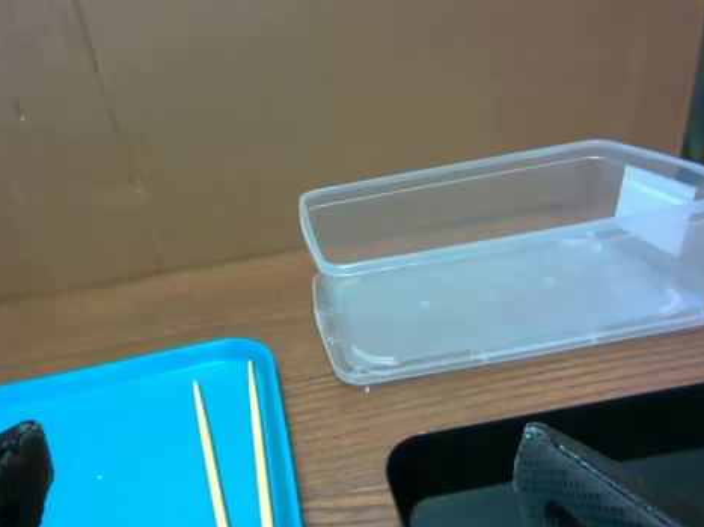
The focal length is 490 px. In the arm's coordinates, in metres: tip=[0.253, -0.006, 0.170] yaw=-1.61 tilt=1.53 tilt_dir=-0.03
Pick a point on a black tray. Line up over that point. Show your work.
Black tray: pixel (685, 434)
Going straight down, the gripper lands: below the picture
Gap right in the picture: about 0.202 m
Gap up in the picture: about 0.137 m
Picture right, in the arm's axes = (cos(yaw), sin(yaw)) = (cos(-1.61), sin(-1.61)) = (-0.039, -0.999)
Picture up, in the arm's axes = (-sin(yaw), cos(yaw)) = (0.999, -0.039)
Move = gap right * picture right + gap up * picture up = 0.202 * (-0.039, -0.999) + 0.137 * (0.999, -0.039) = (0.129, -0.207) m
Goal = tip + move = (0.253, -0.006) + (0.129, -0.207) = (0.382, -0.213) m
Length of the move = sqrt(0.129^2 + (-0.207)^2) = 0.244 m
Lined up already (within 0.02 m)? 0.244 >= 0.02, so no
